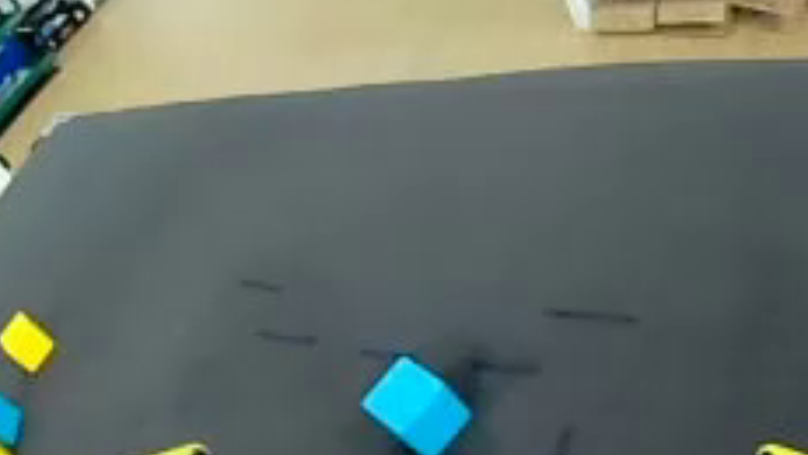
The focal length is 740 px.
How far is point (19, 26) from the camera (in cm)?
354.8
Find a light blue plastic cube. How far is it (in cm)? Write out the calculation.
Position in the image: (410, 400)
Edges: (381, 378), (454, 438)
Apparent size = √((454 − 381)² + (438 − 378)²) = 94 px
Real size ≈ 4.1 cm
Depth = focal length × real size ÷ apparent size = 740 × 4.1 ÷ 94 = 32.3 cm
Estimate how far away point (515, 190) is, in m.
0.414
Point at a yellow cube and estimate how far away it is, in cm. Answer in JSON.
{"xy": [22, 337], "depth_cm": 47.2}
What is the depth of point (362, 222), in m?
0.446
